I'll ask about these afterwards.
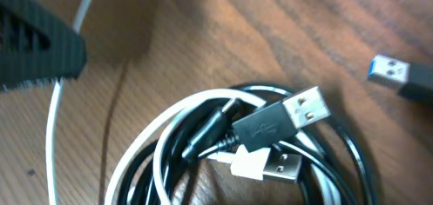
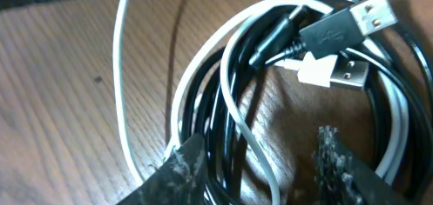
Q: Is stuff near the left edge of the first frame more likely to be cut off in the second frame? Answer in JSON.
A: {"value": "no"}
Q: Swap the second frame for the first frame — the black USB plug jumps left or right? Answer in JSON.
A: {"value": "left"}
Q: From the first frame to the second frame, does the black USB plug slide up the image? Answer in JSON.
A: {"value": "yes"}
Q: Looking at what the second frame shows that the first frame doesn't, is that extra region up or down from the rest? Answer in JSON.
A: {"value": "down"}
